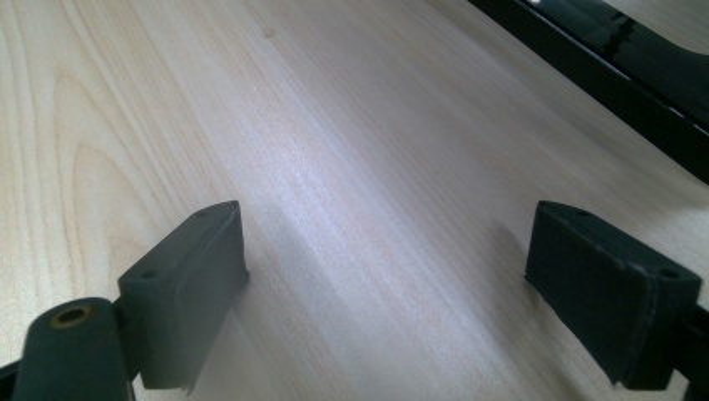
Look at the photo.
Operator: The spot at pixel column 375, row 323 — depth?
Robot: 9.6 cm
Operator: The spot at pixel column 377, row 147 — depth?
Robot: 12.3 cm
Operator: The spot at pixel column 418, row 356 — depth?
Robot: 9.2 cm
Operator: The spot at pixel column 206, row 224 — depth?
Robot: 7.3 cm
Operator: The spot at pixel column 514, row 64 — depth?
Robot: 14.1 cm
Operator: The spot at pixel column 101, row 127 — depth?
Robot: 12.9 cm
